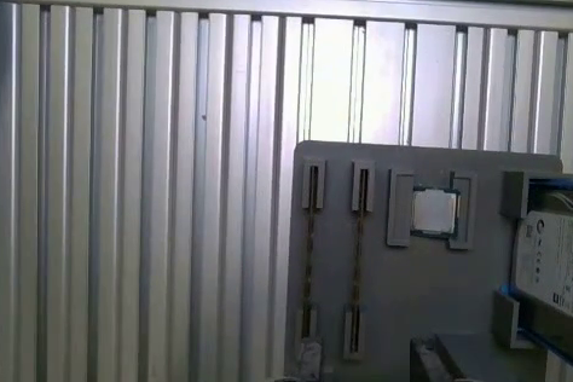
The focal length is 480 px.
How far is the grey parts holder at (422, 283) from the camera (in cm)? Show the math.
True size ≈ 17.0 cm
Edge pixels: (289, 265), (508, 277)
Size in pixels = √((508 - 289)² + (277 - 265)²) = 219 px
Distance = focal length · true size / size in pixels = 480 · 17.0 / 219 = 37.3 cm
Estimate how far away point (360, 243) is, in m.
0.364
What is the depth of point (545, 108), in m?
0.371
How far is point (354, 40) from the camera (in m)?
0.367
